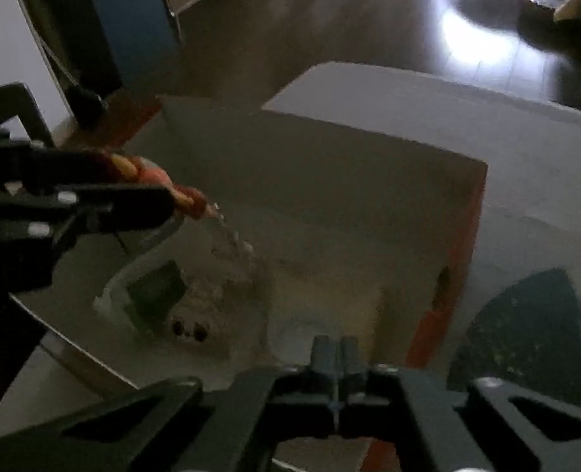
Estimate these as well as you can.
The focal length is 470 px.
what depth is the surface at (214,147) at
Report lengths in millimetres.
Somewhere near 369 mm.

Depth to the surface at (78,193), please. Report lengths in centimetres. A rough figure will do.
I'd estimate 17 cm.

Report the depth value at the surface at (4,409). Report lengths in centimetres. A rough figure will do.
It's roughly 31 cm from the lens.

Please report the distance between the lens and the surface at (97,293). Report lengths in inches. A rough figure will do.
I'd estimate 14 in.

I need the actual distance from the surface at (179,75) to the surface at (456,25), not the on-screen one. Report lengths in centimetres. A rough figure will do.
approx 131 cm

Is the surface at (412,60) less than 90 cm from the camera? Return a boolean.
false

